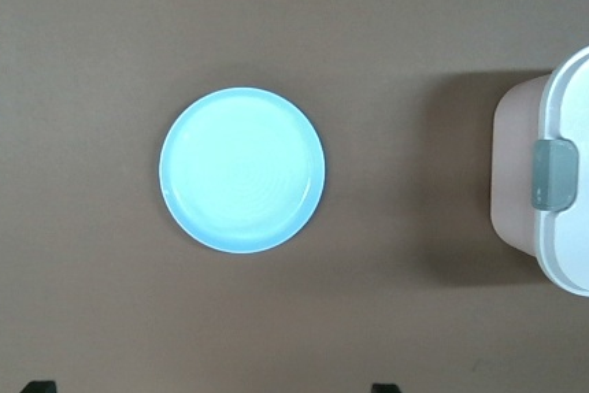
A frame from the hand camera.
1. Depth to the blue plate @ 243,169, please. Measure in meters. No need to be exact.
approximately 0.61 m
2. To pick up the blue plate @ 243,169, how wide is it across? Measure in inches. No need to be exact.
approximately 7 in
